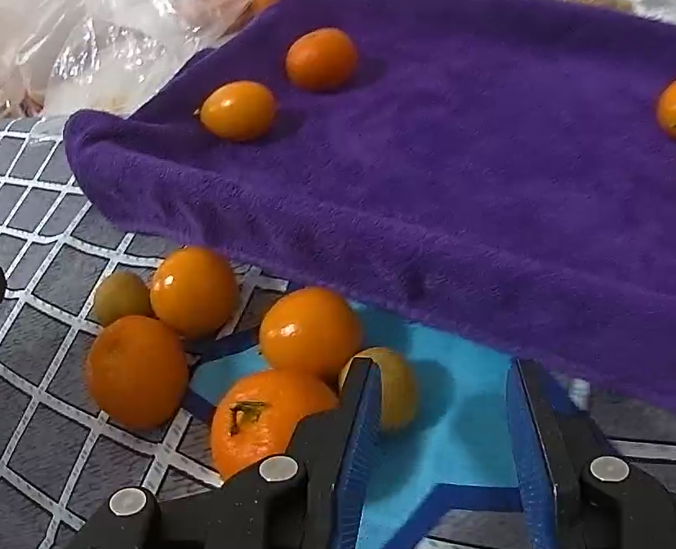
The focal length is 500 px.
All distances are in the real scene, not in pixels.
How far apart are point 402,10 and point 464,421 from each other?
262 millimetres

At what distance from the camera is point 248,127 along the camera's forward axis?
24.8 cm

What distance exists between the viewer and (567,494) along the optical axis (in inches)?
2.56

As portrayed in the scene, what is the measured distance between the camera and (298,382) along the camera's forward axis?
13.7cm

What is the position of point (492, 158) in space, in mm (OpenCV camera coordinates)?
(68, -52, 213)

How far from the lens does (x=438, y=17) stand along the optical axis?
0.933 feet

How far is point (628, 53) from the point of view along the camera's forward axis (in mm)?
230

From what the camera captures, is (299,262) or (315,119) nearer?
(299,262)

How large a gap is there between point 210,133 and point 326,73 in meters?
0.072

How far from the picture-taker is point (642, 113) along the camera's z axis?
21.2cm

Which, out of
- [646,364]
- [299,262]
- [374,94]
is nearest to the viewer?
[646,364]

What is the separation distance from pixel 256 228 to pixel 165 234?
65 millimetres

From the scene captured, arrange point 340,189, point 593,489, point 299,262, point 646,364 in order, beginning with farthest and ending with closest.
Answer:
point 340,189 → point 299,262 → point 646,364 → point 593,489

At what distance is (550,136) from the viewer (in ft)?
0.702

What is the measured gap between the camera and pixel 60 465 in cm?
16.7

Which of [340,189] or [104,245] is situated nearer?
[340,189]

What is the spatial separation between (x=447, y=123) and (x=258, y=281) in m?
0.119

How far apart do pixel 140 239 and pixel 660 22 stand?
304mm

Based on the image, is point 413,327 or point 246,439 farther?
point 413,327

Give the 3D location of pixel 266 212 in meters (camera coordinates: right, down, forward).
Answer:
(-0.025, -0.021, 0.176)

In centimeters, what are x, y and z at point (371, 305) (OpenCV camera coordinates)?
(1.2, 1.1, 17.8)

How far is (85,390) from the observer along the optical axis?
188 millimetres

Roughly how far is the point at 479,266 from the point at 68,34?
1.908ft
